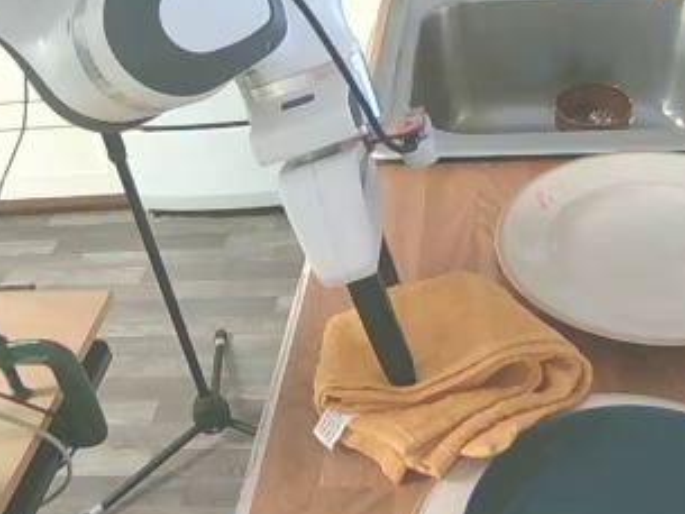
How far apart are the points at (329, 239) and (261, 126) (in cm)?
8.2
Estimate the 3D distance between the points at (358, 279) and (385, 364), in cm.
6.8
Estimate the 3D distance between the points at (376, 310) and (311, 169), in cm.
11.1
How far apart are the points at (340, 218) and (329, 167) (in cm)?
3.1
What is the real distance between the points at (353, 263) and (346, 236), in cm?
1.7
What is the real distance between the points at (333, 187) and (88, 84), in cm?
16.1
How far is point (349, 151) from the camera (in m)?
0.522
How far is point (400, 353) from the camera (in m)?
0.579
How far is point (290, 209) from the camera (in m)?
0.517
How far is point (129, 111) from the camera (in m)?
0.539
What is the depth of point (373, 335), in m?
0.574
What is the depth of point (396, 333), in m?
0.574
